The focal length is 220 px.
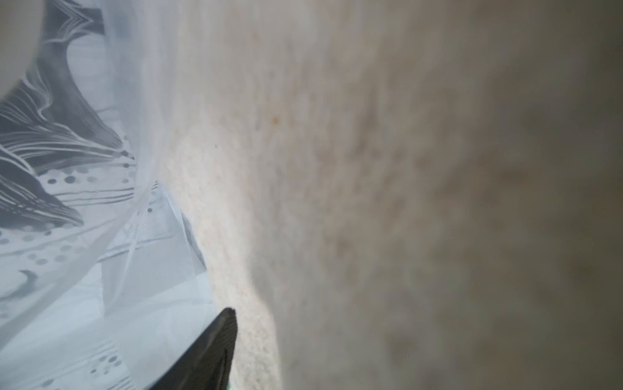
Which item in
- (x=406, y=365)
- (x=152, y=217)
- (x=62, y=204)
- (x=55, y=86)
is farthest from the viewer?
(x=152, y=217)

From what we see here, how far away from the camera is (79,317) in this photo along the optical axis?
0.48m

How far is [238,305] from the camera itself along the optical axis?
0.882 ft

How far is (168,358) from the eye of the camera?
39.6 centimetres

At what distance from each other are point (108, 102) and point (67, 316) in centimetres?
43.1

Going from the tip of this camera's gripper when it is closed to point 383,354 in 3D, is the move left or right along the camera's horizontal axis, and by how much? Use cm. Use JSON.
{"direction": "right", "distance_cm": 3.0}

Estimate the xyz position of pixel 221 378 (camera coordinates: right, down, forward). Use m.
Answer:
(-0.033, 0.064, 0.082)

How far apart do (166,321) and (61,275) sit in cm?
26.6

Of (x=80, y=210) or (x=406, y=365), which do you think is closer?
(x=406, y=365)

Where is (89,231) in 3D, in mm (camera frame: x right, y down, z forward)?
(-449, 68, 444)

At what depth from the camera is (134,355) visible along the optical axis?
35.3 cm

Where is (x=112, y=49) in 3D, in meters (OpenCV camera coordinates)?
(-0.348, -0.242, 0.385)

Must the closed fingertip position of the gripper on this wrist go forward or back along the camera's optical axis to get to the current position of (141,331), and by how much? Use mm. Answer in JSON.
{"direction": "forward", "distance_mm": 253}

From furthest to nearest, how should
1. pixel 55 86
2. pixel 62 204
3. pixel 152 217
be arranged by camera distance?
pixel 152 217, pixel 62 204, pixel 55 86

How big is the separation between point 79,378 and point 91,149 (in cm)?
51.5

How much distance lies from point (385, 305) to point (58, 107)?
22.03 inches

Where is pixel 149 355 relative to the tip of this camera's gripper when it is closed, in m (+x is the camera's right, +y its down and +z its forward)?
(-0.273, 0.203, 0.275)

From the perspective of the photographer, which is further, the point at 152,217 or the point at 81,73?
the point at 152,217

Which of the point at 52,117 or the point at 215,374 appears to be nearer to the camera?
the point at 215,374

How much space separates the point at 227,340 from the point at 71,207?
535mm

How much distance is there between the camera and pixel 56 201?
39.8cm

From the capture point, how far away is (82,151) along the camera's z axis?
0.40 meters

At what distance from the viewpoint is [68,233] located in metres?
0.42

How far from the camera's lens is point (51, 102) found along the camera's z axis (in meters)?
0.36

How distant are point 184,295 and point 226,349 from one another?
368 millimetres

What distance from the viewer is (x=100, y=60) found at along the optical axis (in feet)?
1.25

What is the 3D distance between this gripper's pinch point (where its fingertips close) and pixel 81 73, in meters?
0.54
